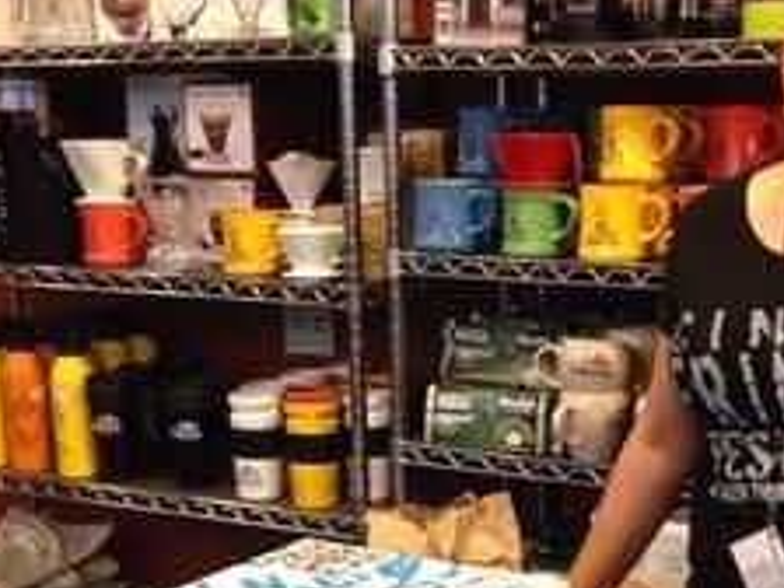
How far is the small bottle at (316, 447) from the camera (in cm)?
260.9
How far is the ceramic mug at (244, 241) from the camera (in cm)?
257.6
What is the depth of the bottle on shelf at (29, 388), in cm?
285.7
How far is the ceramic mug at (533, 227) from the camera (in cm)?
232.8
